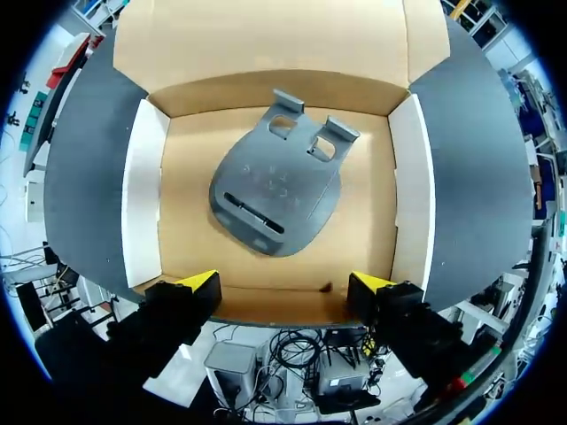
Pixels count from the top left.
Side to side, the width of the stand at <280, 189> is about 7.3 cm.
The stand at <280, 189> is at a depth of 10.5 cm.
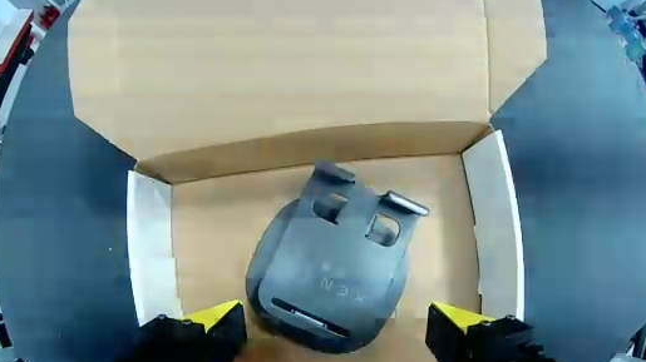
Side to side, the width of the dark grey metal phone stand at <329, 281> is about 7.7 cm.
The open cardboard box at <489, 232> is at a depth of 12.6 cm.
